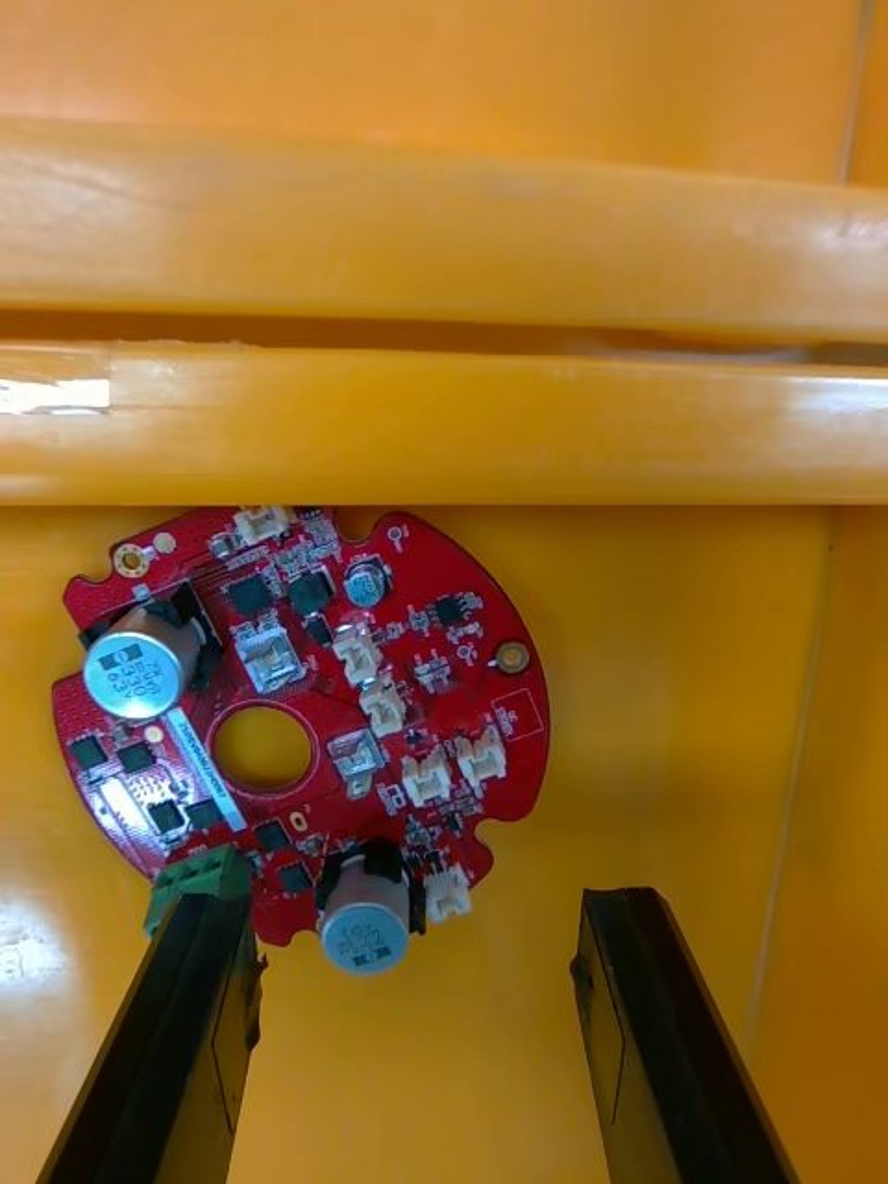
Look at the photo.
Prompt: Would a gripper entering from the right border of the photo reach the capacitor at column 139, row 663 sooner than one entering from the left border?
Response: no

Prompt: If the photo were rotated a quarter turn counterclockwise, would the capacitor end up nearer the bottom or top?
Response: bottom

